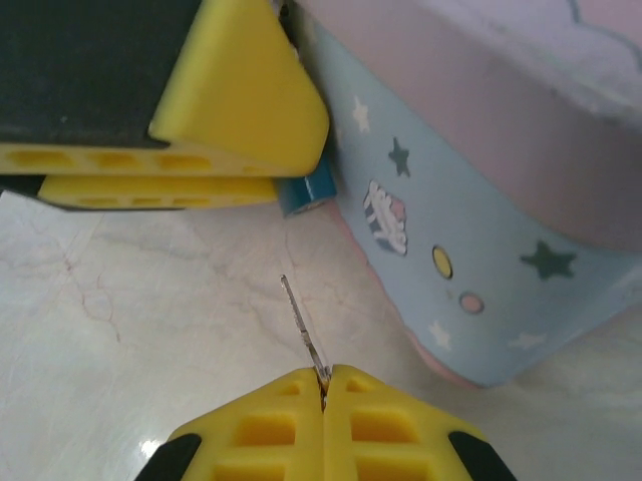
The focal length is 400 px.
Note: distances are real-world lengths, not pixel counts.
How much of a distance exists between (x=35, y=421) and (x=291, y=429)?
0.130m

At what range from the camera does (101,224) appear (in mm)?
190

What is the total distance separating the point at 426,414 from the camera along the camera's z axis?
0.069 metres

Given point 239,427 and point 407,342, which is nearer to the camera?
point 239,427

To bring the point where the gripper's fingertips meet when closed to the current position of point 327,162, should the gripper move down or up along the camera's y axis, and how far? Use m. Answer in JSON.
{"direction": "up", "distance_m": 0.054}

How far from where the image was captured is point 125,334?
156 mm

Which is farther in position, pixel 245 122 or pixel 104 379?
pixel 104 379

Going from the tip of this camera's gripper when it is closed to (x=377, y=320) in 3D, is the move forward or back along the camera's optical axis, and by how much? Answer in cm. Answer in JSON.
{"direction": "forward", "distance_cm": 4.2}

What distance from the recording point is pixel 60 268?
0.597 ft

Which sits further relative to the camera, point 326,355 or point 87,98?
point 326,355

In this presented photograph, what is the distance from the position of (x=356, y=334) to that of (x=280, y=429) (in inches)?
2.55

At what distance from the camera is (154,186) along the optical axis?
9.5 centimetres

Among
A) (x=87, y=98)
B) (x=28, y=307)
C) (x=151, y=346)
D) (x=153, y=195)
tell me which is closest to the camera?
(x=87, y=98)

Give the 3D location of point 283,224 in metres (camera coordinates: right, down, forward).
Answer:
(-0.014, -0.007, 0.164)

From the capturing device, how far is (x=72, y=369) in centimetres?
15.4

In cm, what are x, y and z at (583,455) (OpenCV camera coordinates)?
(7.1, 5.7, 10.3)

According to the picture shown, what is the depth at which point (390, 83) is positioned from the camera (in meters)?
0.066

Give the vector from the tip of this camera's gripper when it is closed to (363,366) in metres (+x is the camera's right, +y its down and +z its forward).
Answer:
(0.014, 0.005, 0.035)

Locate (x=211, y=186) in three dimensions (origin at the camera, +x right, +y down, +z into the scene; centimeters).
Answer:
(-2.6, -1.4, 9.9)

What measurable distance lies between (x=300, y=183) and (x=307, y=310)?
2.49 inches

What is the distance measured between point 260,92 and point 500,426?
108 millimetres

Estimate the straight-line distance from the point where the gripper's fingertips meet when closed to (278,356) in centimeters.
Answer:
4.6

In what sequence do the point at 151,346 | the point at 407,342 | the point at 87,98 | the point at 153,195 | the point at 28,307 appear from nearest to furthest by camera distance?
1. the point at 87,98
2. the point at 153,195
3. the point at 407,342
4. the point at 151,346
5. the point at 28,307

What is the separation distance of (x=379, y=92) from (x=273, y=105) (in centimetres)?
1.9

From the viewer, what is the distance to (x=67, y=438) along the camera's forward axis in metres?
0.140

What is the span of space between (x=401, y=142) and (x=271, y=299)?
0.093m

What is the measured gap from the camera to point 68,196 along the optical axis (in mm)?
95
